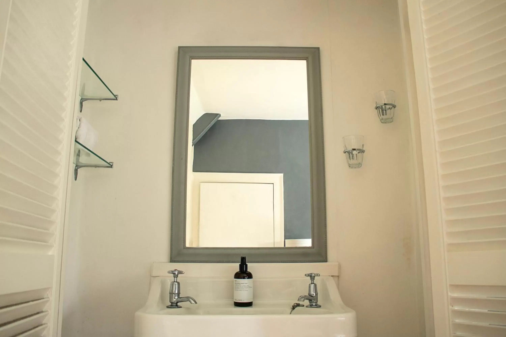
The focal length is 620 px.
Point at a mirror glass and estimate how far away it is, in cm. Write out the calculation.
Location: (249, 154)
Opposite edges: (247, 246), (249, 60)
Apparent span = √((249 − 247)² + (246 − 60)²) = 186 px
True span ≈ 69.9 cm
Distance = focal length × true span ÷ apparent span = 620 × 69.9 ÷ 186 = 233.0 cm
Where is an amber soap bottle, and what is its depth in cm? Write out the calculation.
Location: (243, 285)
Opposite edges: (243, 256), (243, 306)
Apparent span = 306 − 256 = 50 px
True span ≈ 17.1 cm
Distance = focal length × true span ÷ apparent span = 620 × 17.1 ÷ 50 = 212.0 cm
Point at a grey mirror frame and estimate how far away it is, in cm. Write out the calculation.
Location: (314, 160)
Opposite edges: (246, 46), (250, 261)
Apparent span = √((250 − 246)² + (261 − 46)²) = 215 px
True span ≈ 80.4 cm
Distance = focal length × true span ÷ apparent span = 620 × 80.4 ÷ 215 = 231.9 cm
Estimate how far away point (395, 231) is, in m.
2.287
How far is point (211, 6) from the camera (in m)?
2.465
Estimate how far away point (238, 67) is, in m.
2.392
